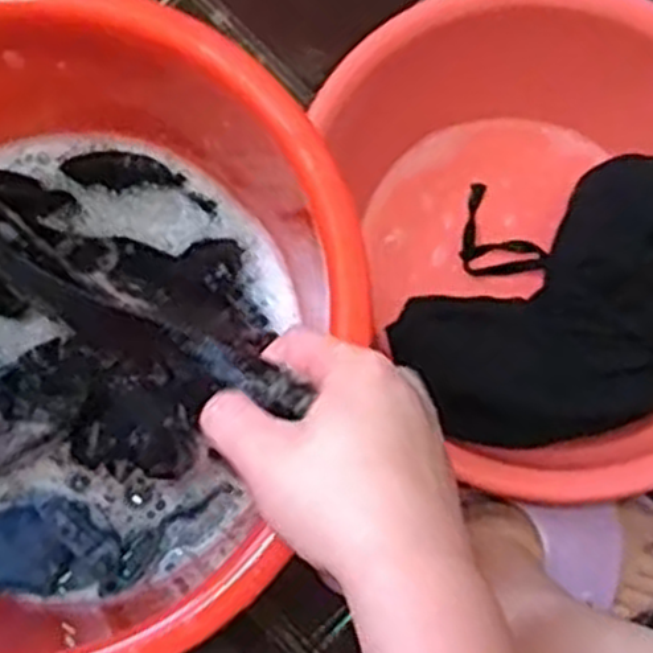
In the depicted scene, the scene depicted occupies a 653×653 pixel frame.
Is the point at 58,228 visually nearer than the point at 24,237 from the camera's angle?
No

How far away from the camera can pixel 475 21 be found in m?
0.730

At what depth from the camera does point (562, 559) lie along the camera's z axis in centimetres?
67.8

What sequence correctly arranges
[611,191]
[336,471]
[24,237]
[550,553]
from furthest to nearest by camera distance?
[611,191] → [550,553] → [24,237] → [336,471]

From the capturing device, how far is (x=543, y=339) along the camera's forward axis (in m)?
0.740

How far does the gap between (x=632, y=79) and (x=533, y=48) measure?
0.253ft

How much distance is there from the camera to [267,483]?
359 mm

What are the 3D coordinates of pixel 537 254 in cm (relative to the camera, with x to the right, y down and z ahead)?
(16.5, -5.7, 80.5)

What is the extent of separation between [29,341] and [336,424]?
0.347 meters

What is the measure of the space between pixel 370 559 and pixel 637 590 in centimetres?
45.9

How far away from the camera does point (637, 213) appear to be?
2.365 ft

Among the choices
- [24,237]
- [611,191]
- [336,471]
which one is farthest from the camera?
[611,191]

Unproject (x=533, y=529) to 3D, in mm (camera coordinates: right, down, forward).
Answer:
(137, 135, 687)

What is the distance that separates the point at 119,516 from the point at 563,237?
38.9 centimetres

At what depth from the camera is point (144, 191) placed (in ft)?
2.185

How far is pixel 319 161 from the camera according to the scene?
514mm

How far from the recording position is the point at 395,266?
0.812 metres

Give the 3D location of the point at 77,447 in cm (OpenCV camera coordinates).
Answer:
(-15.5, 7.5, 63.4)

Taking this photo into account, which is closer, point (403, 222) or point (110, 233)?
point (110, 233)

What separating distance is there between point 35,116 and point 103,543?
279 millimetres

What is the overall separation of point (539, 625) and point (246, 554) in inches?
6.37

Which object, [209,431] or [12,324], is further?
[12,324]

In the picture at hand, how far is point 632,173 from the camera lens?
2.482ft
